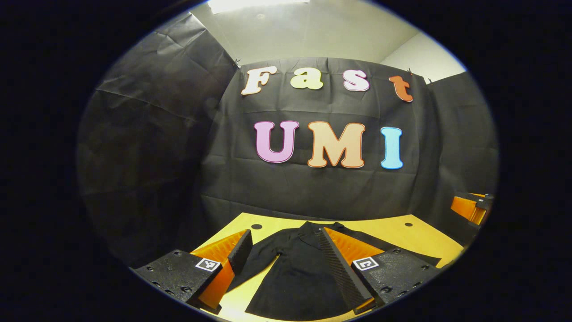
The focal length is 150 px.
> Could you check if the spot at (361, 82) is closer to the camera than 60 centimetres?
No.
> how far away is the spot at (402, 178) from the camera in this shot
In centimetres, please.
Approx. 63.4 centimetres.
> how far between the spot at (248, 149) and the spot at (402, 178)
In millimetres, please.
Approx. 1003 millimetres.
